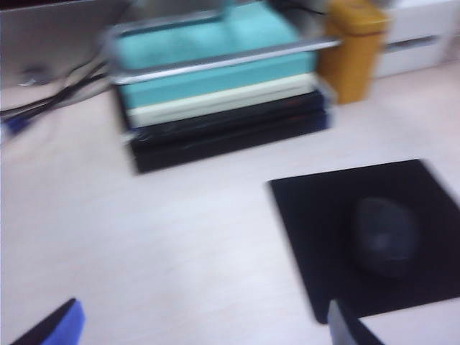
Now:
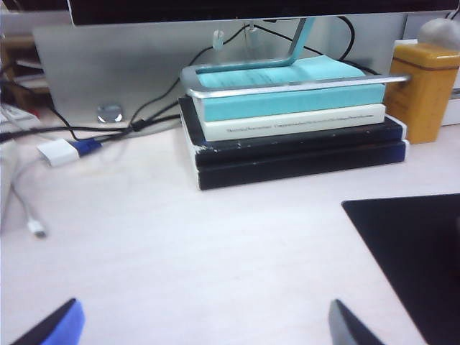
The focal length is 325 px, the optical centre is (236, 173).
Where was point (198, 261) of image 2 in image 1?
[134, 255]
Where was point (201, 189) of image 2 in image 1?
[137, 174]
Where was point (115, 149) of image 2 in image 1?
[46, 125]
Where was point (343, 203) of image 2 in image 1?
[265, 184]
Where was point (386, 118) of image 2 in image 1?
[312, 88]
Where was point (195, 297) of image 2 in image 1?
[132, 291]
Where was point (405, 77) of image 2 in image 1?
[334, 43]
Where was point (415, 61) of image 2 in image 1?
[344, 25]
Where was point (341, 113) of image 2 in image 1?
[268, 88]
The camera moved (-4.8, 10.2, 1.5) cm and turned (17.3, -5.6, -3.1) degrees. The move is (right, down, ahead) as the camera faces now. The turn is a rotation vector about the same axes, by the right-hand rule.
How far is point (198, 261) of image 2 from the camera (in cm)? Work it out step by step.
Match in image 1: (134, 255)
Lens distortion: small
Without the rotation = (134, 255) rotated by (-17.3, 5.6, 3.1) degrees = (150, 362)
Shift in y = 362 − 261 = 101 px
Pixels from centre = 362 − 173 = 189 px
Depth = (focal length × move down − pixels from centre × move ahead) / shift = (325 × 10.2 − 189 × 1.5) / 101 = (3315 − 283.5) / 101 = 3031.5 / 101 = 30.0 cm
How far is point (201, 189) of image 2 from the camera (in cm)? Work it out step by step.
Match in image 1: (137, 174)
Lens distortion: small
Without the rotation = (137, 174) rotated by (-17.3, 5.6, 3.1) degrees = (165, 269)
Shift in y = 269 − 189 = 80 px
Pixels from centre = 269 − 173 = 96 px
Depth = (focal length × move down − pixels from centre × move ahead) / shift = (325 × 10.2 − 96 × 1.5) / 80 = (3315 − 144) / 80 = 3171 / 80 = 39.6 cm
